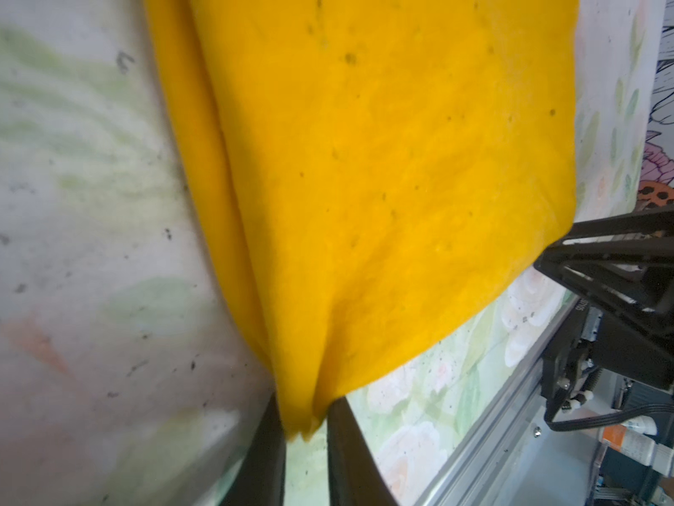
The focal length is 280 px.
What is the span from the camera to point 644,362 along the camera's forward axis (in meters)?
0.31

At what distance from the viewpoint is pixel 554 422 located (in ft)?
1.02

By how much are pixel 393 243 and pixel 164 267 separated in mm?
69

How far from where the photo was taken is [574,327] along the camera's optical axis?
31.5 centimetres

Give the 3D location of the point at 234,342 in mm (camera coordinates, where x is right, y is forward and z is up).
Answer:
(-31, 83, -25)

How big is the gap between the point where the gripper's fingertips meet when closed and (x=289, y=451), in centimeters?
2.3

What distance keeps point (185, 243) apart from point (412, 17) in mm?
85

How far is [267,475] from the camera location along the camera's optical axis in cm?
6.2

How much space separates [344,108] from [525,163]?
13.5cm

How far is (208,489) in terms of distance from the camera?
86 millimetres

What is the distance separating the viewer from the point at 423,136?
0.09 meters

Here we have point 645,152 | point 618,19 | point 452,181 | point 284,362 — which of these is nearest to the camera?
point 284,362

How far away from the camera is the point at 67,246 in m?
0.05

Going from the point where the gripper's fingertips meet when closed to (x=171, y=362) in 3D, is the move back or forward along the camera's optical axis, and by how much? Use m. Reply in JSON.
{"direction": "back", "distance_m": 0.023}

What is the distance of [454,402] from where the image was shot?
0.19 m

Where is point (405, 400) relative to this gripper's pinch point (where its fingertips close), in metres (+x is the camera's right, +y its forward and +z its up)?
(0.044, 0.054, -0.021)

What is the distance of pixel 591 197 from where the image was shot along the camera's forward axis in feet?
1.00

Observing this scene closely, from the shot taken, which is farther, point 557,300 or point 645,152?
point 645,152

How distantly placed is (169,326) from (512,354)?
0.817 feet

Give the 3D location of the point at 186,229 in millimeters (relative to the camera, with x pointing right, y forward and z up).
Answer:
(-38, 68, 6)

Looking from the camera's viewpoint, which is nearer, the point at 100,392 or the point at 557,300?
the point at 100,392

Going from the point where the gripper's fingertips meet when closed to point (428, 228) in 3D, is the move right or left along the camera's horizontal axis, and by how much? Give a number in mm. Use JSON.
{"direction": "right", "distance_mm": 44}

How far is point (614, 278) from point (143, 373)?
0.27m

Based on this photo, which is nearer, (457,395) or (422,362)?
(422,362)

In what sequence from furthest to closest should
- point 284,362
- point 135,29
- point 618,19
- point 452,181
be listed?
1. point 618,19
2. point 452,181
3. point 284,362
4. point 135,29

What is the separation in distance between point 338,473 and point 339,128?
3.08 inches

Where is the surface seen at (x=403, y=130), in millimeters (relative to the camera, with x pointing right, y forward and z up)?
(20, 87, 35)
